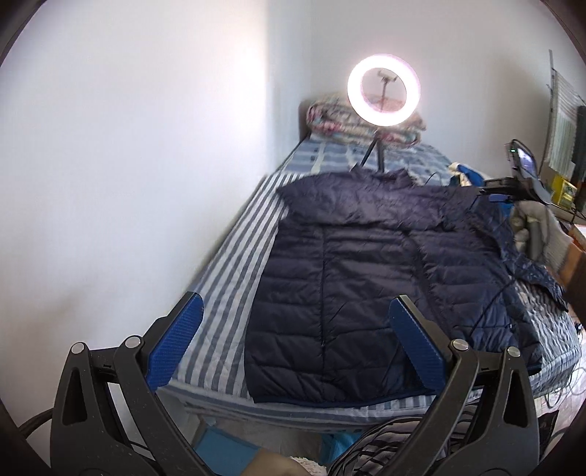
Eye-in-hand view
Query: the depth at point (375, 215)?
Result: 57.8 centimetres
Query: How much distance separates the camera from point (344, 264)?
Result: 42.3 centimetres
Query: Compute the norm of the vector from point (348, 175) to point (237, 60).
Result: 52.8 centimetres
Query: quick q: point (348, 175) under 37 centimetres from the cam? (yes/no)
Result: No
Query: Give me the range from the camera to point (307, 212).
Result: 58.0 centimetres
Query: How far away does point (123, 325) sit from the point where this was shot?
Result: 23.7 centimetres
